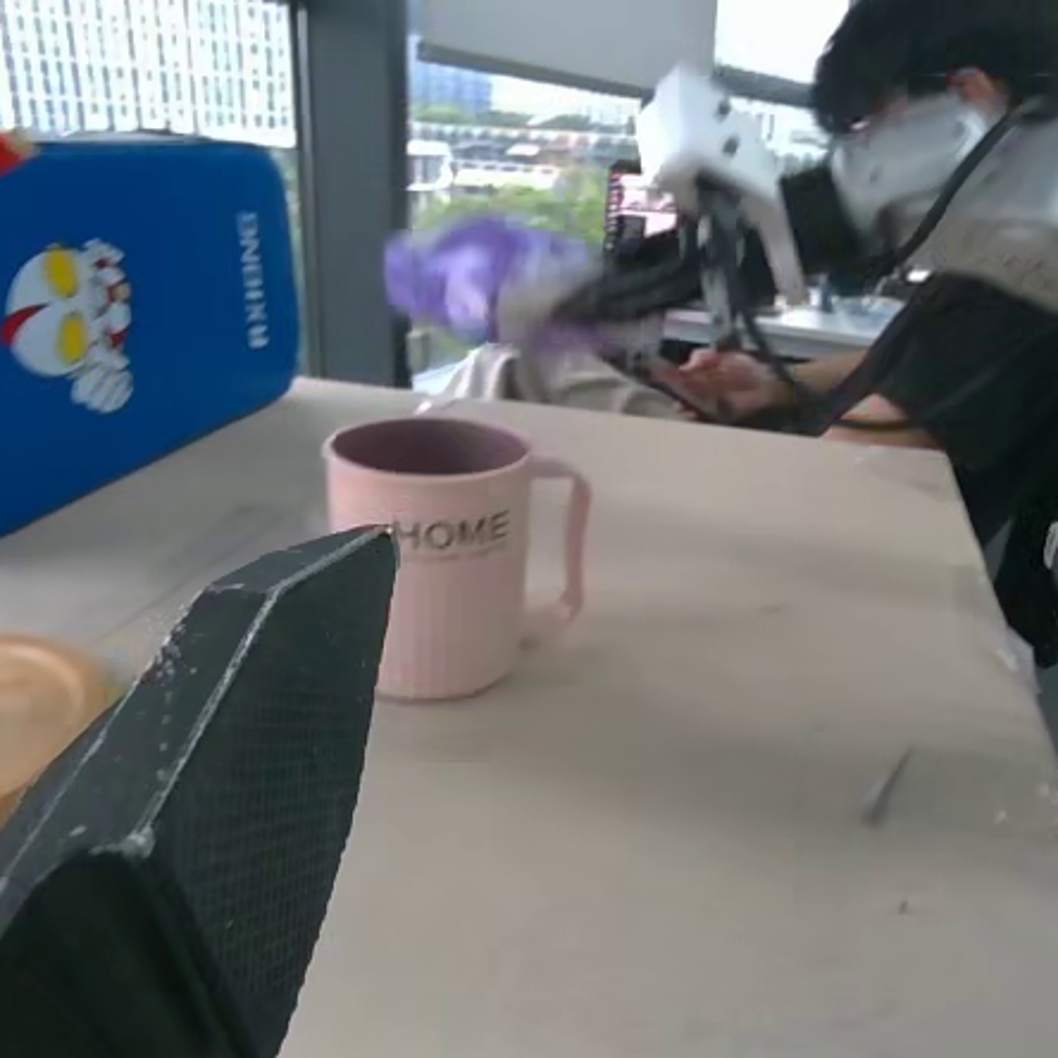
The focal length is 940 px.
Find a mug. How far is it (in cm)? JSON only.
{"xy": [446, 482], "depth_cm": 31.1}
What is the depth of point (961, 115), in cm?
35.9
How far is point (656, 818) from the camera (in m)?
0.300
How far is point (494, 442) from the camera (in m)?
0.360
